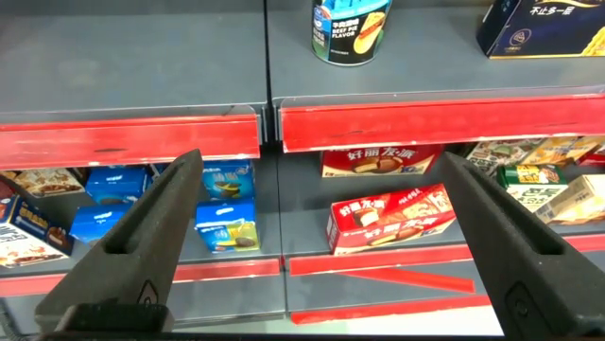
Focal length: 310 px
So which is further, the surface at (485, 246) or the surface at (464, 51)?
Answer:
the surface at (464, 51)
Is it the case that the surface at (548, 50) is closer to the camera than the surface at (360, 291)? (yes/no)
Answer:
yes
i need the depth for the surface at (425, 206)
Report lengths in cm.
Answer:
54.4 cm
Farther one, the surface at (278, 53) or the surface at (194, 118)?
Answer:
the surface at (278, 53)
